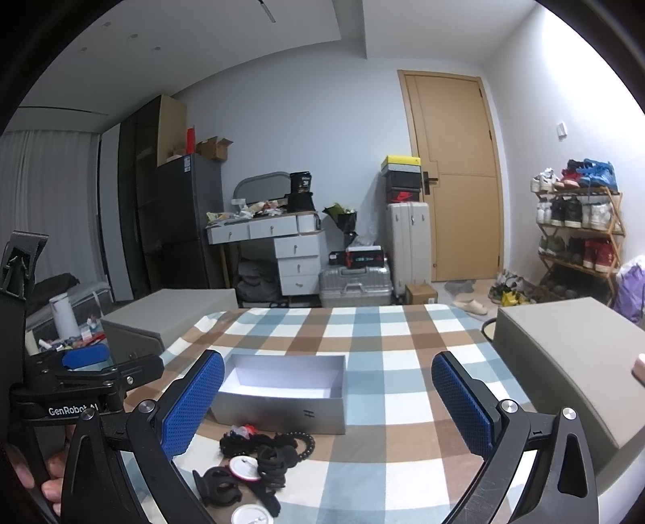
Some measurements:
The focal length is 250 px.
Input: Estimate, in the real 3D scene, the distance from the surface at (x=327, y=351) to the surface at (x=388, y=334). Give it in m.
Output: 0.14
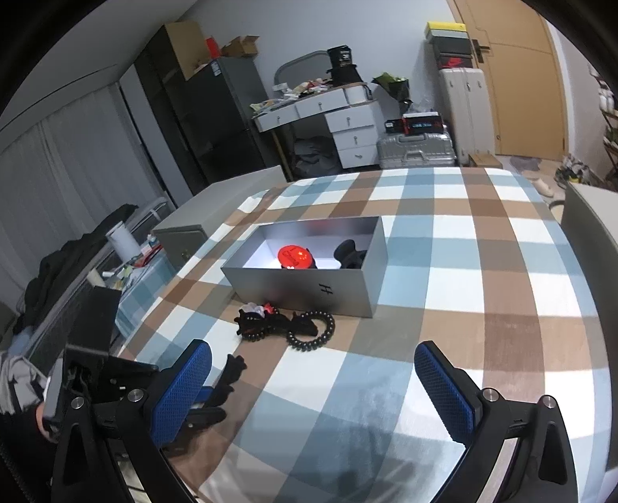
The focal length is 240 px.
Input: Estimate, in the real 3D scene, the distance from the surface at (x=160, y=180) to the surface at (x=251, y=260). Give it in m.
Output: 3.27
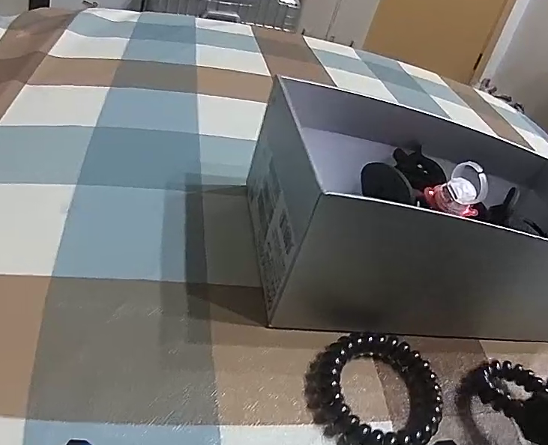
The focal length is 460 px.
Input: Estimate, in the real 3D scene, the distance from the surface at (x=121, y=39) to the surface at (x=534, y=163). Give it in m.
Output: 0.36
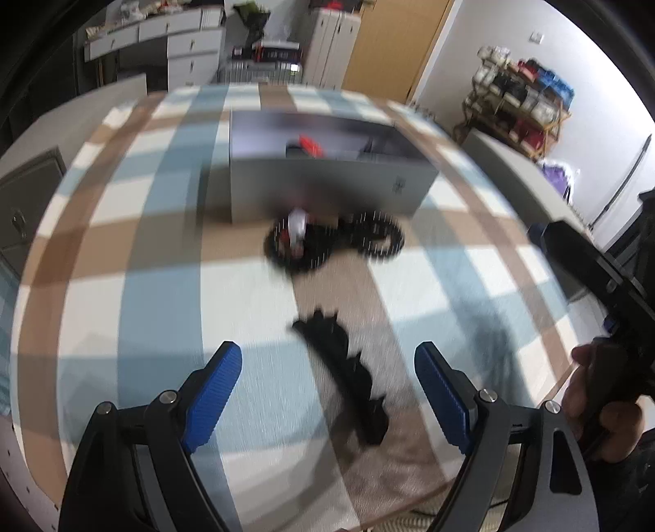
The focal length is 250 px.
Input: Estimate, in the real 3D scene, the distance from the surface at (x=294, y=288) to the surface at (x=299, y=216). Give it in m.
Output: 0.05
